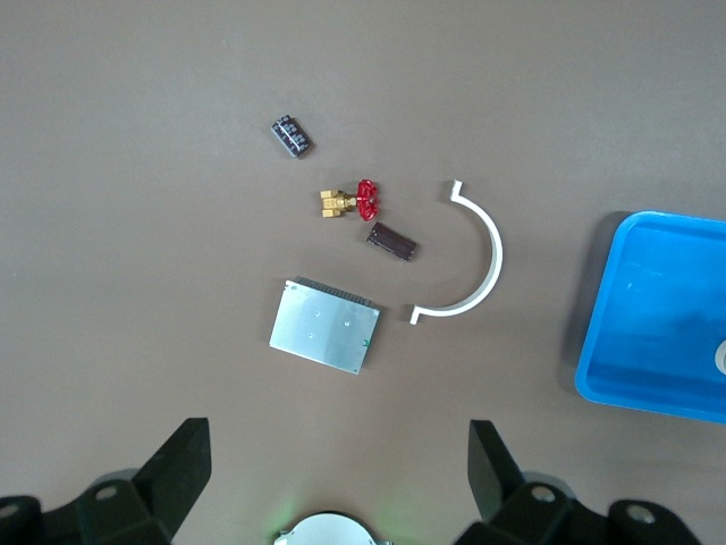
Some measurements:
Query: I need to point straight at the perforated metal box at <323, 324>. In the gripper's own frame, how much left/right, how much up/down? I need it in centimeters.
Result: 5 cm to the left, then 4 cm down
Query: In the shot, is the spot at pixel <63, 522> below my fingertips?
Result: yes
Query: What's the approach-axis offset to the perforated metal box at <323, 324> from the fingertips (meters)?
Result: about 0.43 m
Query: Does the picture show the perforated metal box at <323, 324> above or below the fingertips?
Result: above
